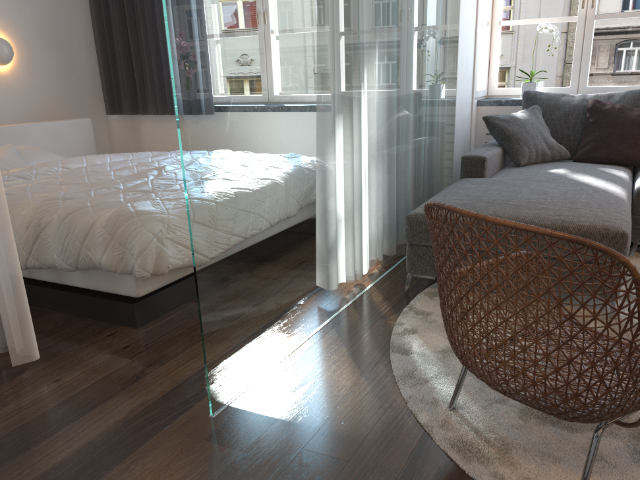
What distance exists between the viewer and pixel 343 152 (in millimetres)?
2558

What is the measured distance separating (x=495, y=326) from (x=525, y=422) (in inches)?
19.9

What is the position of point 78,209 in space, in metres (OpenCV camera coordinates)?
(-1.04, -0.13, 2.54)

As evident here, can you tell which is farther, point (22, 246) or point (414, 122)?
point (414, 122)

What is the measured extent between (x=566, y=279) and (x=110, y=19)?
4.36m

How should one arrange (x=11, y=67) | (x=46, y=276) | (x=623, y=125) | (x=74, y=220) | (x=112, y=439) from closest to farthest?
(x=112, y=439) → (x=74, y=220) → (x=46, y=276) → (x=623, y=125) → (x=11, y=67)

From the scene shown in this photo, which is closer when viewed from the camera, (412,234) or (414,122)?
(412,234)

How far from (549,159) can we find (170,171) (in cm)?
242

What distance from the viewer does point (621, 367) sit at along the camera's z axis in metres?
1.70

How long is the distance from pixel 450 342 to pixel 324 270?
0.89 m

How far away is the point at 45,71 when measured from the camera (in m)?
4.98

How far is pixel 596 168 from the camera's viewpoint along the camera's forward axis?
3.63 metres

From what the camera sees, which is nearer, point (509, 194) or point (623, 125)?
point (509, 194)

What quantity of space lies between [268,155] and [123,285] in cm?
97

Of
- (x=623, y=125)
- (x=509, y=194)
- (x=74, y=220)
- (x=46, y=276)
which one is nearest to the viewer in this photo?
(x=74, y=220)

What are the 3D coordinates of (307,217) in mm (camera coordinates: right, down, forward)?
(-50, -87, 2324)

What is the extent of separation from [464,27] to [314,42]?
2.20 meters

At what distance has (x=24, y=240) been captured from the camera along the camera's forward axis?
8.53 ft

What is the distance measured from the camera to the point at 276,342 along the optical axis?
86.4 inches

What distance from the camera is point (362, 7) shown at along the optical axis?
260 centimetres

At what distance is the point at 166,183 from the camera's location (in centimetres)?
292

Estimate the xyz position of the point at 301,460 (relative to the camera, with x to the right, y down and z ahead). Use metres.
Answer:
(-0.05, 0.63, 1.63)

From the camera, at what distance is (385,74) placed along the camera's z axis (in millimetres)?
2905
